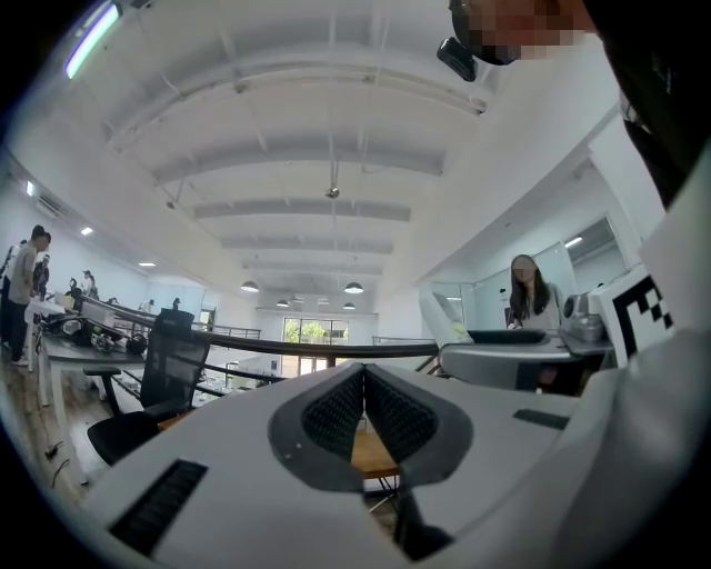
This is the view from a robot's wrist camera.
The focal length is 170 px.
proximity winner the spot at pixel [230, 161] vs the spot at pixel [279, 205] - The spot at pixel [230, 161].
closer to camera (the spot at pixel [456, 337] vs the spot at pixel [419, 245]) - The spot at pixel [456, 337].
point-to-point distance the spot at pixel [419, 245]–the spot at pixel [279, 205] - 3.3 meters.
camera depth of the spot at pixel [342, 129] - 1.9 meters.
which farther the spot at pixel [249, 169] or the spot at pixel [346, 296] - The spot at pixel [346, 296].
3D dist the spot at pixel [342, 129] to the spot at pixel [456, 337] - 2.8 meters.
